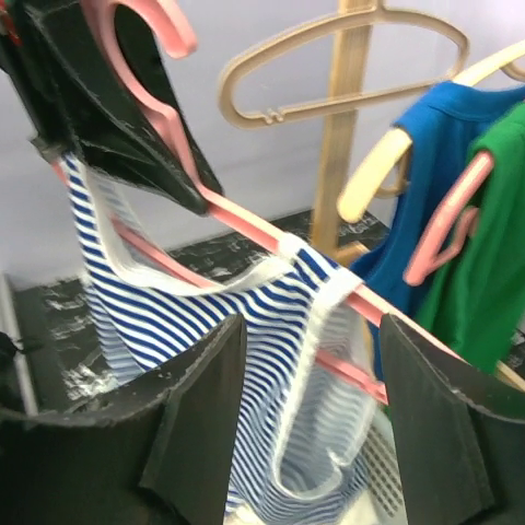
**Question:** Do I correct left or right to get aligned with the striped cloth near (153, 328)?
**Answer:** left

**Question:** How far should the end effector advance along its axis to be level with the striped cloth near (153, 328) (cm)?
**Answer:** 8.8

